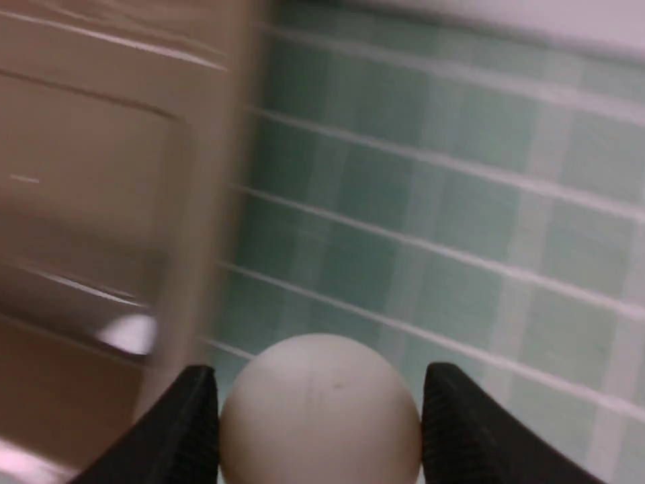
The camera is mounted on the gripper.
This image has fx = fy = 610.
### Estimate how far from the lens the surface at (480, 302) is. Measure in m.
0.265 meters.

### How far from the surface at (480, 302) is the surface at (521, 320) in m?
0.018 meters.

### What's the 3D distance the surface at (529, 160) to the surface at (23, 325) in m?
0.249 meters.

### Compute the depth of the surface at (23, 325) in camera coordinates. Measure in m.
0.297 meters.

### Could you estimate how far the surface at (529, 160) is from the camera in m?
0.261 meters.

